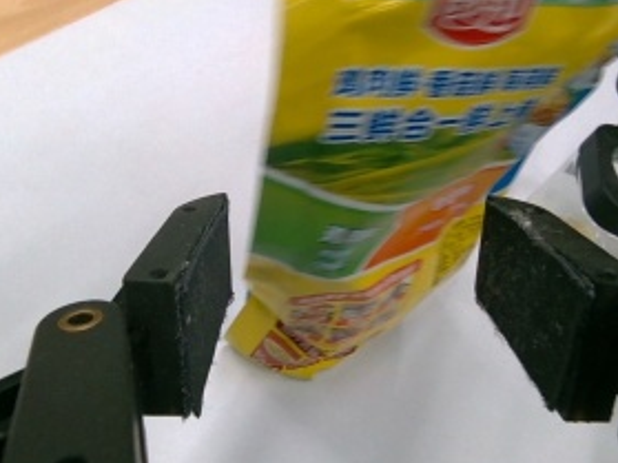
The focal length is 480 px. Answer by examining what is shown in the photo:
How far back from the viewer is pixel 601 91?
0.452m

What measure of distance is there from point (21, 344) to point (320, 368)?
0.129 metres

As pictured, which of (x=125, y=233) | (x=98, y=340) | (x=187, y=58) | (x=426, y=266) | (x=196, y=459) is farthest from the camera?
(x=187, y=58)

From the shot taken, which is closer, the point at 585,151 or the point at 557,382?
the point at 557,382

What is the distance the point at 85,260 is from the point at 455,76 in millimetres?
195

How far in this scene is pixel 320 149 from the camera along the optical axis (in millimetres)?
107

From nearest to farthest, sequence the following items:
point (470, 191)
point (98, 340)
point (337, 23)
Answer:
point (98, 340)
point (337, 23)
point (470, 191)

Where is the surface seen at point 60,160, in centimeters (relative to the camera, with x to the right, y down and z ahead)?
(-13.4, -3.9, 25.8)

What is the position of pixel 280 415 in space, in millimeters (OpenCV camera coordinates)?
(-13, 83, 217)

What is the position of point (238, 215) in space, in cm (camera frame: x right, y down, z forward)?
(-4.0, -0.9, 27.0)

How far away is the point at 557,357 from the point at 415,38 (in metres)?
0.064

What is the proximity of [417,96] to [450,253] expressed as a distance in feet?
0.301

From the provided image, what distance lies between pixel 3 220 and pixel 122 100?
0.337 ft

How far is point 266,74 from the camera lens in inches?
13.49

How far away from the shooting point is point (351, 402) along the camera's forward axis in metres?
0.230

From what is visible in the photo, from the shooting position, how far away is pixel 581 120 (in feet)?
1.361

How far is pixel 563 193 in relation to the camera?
28.1cm

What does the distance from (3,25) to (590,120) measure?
46.8cm

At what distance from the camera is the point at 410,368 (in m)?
0.247

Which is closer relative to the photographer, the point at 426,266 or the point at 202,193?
the point at 426,266

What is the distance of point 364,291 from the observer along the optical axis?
0.156 metres

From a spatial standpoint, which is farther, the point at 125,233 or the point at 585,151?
the point at 585,151

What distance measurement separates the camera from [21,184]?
0.245 meters
